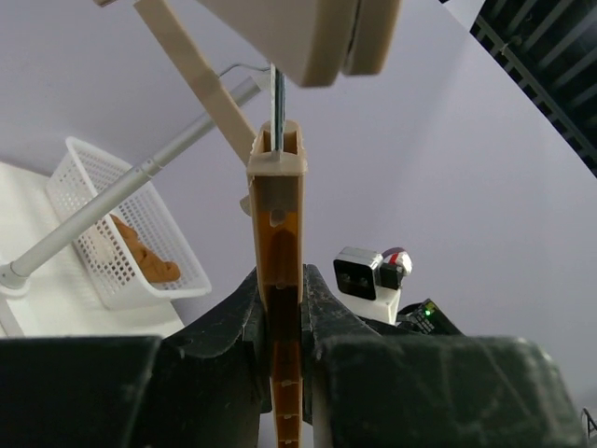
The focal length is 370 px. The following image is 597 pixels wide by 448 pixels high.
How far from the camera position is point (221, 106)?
350mm

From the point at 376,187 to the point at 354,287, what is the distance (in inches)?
20.26

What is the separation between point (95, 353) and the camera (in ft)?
0.11

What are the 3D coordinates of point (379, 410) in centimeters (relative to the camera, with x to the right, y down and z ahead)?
(0.7, 1.5, 3.0)

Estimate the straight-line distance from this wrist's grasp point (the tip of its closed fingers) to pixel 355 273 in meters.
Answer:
0.21

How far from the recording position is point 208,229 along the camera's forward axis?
88.6 centimetres

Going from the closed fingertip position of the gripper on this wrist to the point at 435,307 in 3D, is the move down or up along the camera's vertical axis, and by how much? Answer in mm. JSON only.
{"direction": "down", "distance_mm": 62}

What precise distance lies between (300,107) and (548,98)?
2418 mm

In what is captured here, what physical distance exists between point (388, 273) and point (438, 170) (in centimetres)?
55.6

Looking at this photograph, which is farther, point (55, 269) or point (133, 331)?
point (133, 331)

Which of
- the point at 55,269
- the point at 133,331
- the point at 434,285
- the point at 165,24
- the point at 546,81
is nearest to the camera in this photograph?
the point at 165,24

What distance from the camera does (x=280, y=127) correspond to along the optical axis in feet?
0.28

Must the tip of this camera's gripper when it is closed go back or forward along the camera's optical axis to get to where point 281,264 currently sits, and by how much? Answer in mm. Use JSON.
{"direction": "back", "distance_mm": 58}

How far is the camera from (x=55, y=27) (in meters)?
0.49

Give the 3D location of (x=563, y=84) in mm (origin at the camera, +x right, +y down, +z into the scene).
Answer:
(1736, -956, 2385)

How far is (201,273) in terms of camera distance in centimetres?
80.5

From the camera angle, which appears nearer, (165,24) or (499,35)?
(165,24)

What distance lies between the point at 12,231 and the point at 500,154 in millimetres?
931

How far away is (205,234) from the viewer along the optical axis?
885 mm

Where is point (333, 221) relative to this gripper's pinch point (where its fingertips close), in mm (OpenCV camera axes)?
(80, -34, 689)

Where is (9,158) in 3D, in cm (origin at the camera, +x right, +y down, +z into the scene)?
(-49.9, -12.2, 61.9)

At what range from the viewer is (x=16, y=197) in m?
0.58

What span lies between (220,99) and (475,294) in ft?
2.25

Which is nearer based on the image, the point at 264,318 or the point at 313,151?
the point at 264,318

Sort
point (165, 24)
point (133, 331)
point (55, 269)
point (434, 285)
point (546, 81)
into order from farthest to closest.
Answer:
1. point (546, 81)
2. point (434, 285)
3. point (133, 331)
4. point (55, 269)
5. point (165, 24)

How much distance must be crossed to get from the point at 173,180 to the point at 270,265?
883mm

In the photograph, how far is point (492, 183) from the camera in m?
0.81
